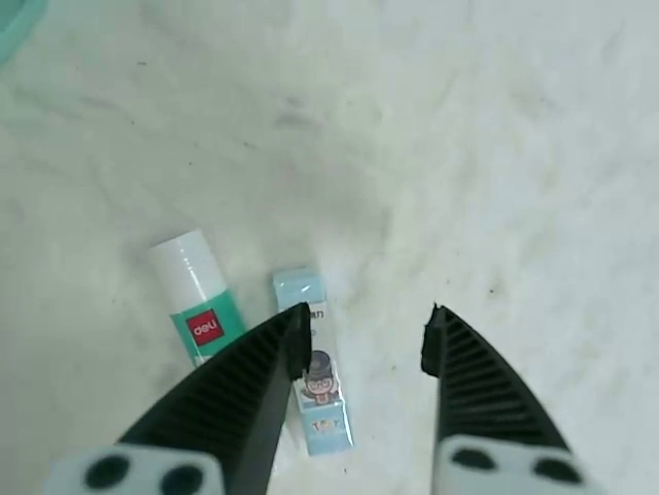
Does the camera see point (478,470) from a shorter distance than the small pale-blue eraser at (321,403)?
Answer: yes
